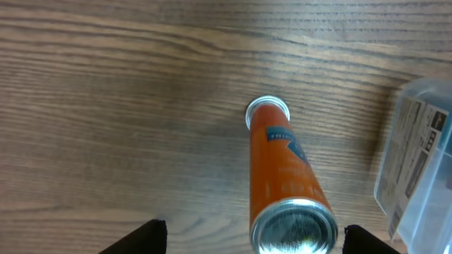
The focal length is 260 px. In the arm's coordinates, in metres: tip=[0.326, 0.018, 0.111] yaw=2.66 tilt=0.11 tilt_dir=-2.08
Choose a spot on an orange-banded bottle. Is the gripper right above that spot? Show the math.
Orange-banded bottle: at (293, 221)
Spot straight below the gripper: (253, 133)
Gap right in the picture ≈ 0.013 m
Gap up in the picture ≈ 0.015 m (measured parallel to the ground, though from here the point appears below the landing spot)
Picture right, in the arm's axes = (cos(yaw), sin(yaw)) = (cos(2.66), sin(2.66)) = (-0.886, 0.463)
Picture up, in the arm's axes = (-sin(yaw), cos(yaw)) = (-0.463, -0.886)
Move = gap right × picture right + gap up × picture up = 0.013 × (-0.886, 0.463) + 0.015 × (-0.463, -0.886) = (-0.018, -0.007) m
Goal = tip + move = (0.326, 0.018) + (-0.018, -0.007) = (0.308, 0.011) m
Distance to move = √((-0.018)² + (-0.007)²) = 0.019 m
Lined up (within 0.02 m)? 0.019 < 0.02, so yes
